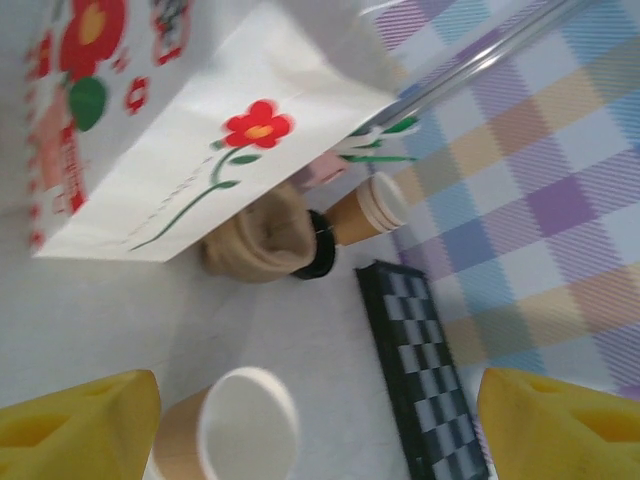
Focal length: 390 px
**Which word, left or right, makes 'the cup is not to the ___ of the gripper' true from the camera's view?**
Right

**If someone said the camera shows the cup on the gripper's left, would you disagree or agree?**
Agree

